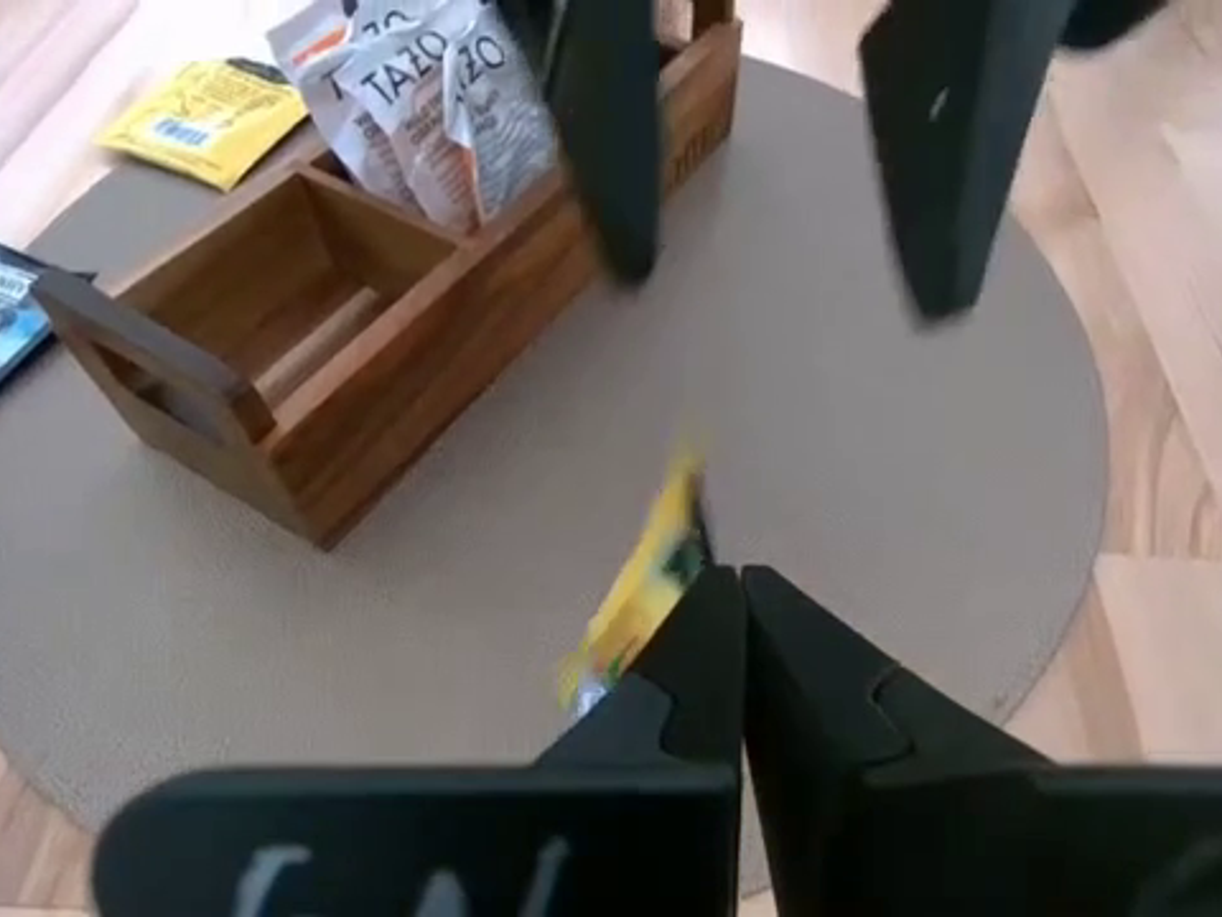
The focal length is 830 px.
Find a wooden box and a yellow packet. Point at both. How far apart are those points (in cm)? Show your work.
Wooden box: pixel (288, 355), depth ≈ 25.6 cm
Yellow packet: pixel (220, 113), depth ≈ 33.5 cm
Offset across the image ≈ 12.8 cm
Depth offset = 33.5 - 25.6 = 7.9 cm
Total distance = sqrt(offset across the image^2 + depth offset^2) = sqrt(12.8^2 + 7.9^2) = 15.0 cm
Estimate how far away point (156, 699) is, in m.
0.205
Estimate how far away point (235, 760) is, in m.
0.197
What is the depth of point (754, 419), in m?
0.264
